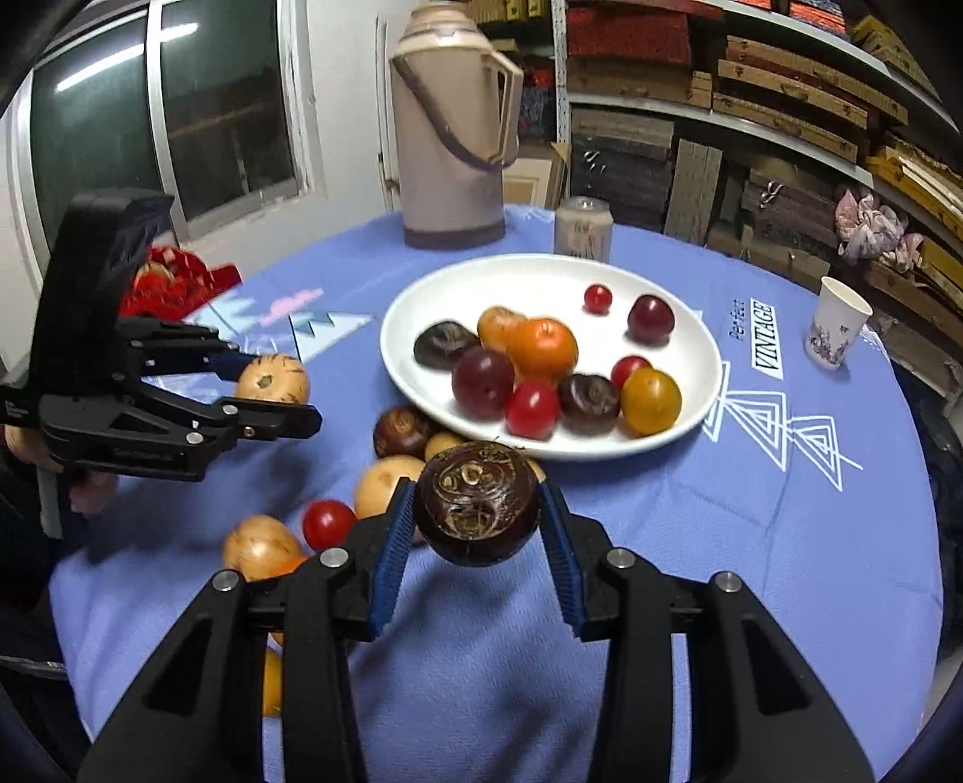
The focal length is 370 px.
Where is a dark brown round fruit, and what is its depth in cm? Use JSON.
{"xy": [476, 503], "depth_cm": 10.8}
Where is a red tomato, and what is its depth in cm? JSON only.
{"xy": [328, 521], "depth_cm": 16.0}
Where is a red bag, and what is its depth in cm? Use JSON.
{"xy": [175, 286], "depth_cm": 60.6}
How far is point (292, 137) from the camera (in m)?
1.06
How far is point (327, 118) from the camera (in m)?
1.05
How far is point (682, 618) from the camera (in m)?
0.06
